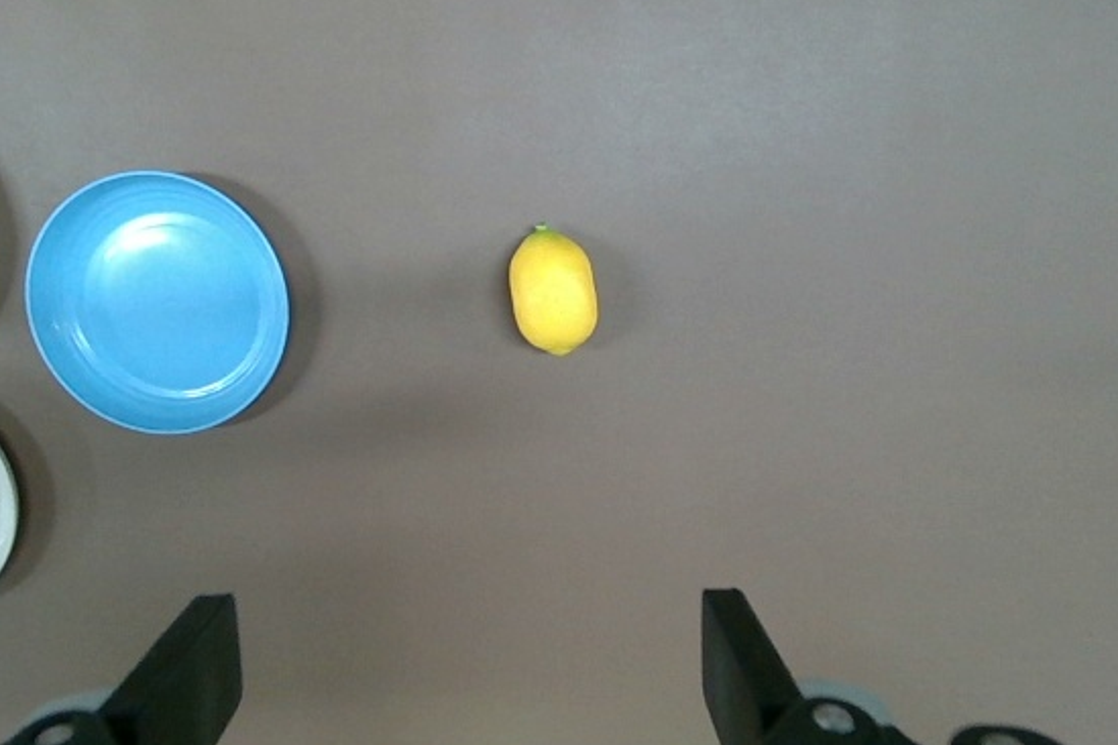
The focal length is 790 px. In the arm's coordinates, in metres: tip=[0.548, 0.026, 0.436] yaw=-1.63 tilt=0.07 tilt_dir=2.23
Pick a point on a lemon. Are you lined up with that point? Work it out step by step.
Lemon: at (554, 288)
Going straight down, the gripper lands at: (534, 311)
Offset right in the picture ≈ 0.014 m
Offset up in the picture ≈ 0.017 m
Picture right, in the arm's axes = (cos(yaw), sin(yaw)) = (cos(-1.63), sin(-1.63)) = (-0.059, -0.998)
Picture up, in the arm's axes = (-sin(yaw), cos(yaw)) = (0.998, -0.059)
Move = offset right × picture right + offset up × picture up = 0.014 × (-0.059, -0.998) + 0.017 × (0.998, -0.059) = (0.016, -0.015) m
New position = tip + move = (0.548, 0.026) + (0.016, -0.015) = (0.564, 0.011) m
Length of the move = √(0.016² + (-0.015)²) = 0.022 m
Lined up (within 0.02 m)? 0.022 ≥ 0.02, so no
